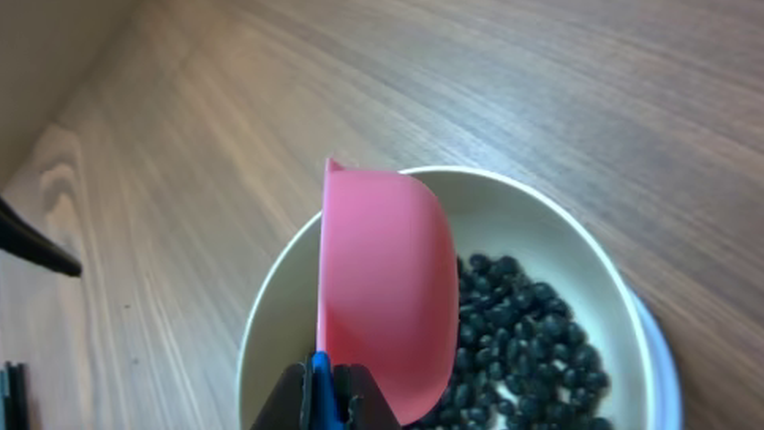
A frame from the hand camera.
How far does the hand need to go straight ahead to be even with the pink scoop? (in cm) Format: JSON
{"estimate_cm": 4}

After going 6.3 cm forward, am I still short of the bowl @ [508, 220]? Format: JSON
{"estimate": true}

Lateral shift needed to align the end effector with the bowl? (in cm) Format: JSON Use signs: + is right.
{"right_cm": 8}

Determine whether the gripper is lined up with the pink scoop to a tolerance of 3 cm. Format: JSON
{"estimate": true}

